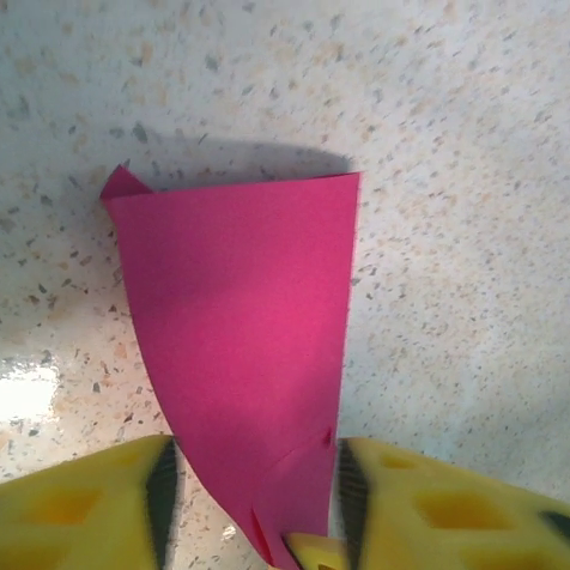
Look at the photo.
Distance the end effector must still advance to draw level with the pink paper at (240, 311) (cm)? 6cm
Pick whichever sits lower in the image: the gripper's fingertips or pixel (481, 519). pixel (481, 519)
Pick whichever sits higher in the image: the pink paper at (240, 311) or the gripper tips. the pink paper at (240, 311)
